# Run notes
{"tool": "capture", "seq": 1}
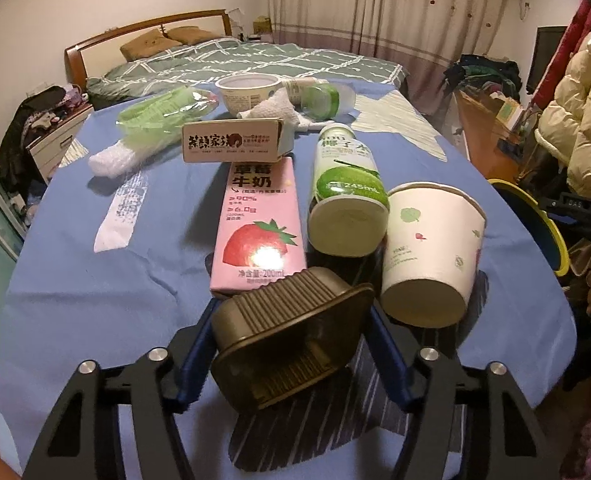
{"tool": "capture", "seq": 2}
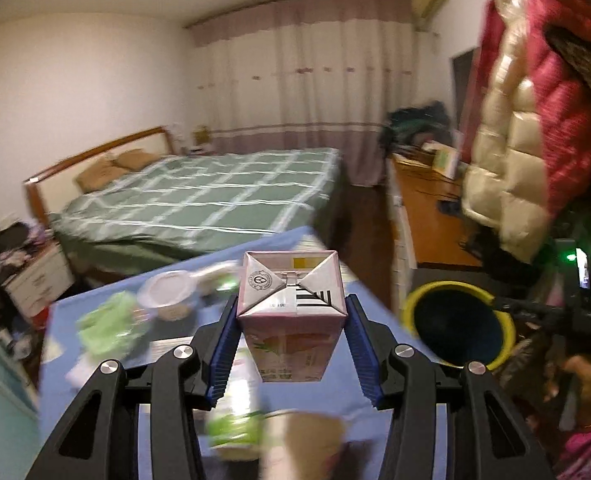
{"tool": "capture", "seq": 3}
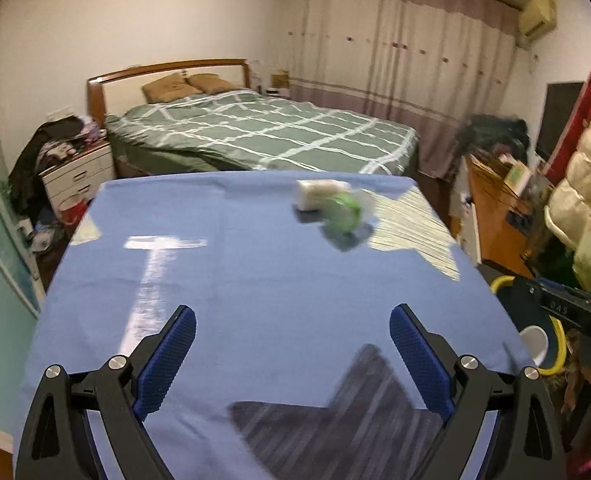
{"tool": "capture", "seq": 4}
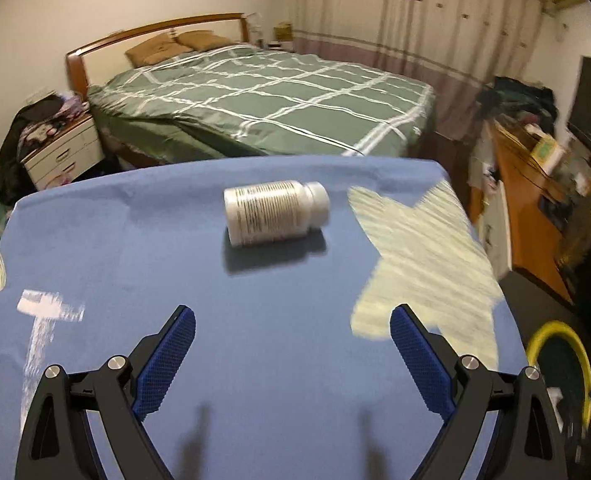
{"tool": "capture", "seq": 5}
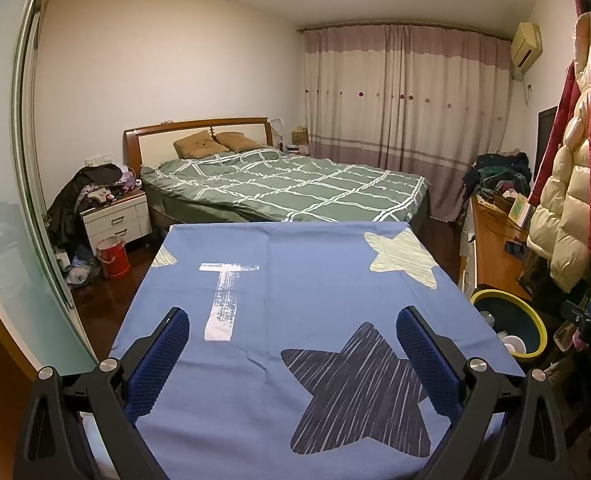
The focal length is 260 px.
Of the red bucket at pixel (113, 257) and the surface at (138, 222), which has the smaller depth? red bucket at pixel (113, 257)
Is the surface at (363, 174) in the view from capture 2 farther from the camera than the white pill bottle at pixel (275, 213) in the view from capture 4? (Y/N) Y
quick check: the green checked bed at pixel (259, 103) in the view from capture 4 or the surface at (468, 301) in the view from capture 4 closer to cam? surface at (468, 301) in the view from capture 4
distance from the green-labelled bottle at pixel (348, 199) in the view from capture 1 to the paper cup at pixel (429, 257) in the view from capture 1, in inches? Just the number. 2.2
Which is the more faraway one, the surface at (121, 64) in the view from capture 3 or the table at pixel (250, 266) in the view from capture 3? surface at (121, 64) in the view from capture 3
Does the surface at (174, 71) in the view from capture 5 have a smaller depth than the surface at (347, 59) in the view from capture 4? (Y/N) Y
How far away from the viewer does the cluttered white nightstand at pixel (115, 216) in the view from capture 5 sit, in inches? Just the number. 65.2
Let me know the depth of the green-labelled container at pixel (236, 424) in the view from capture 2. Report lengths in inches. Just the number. 7.6
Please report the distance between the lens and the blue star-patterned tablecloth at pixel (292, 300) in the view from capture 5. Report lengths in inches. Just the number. 16.5
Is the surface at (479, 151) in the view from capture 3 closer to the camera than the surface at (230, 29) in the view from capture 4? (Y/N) Y
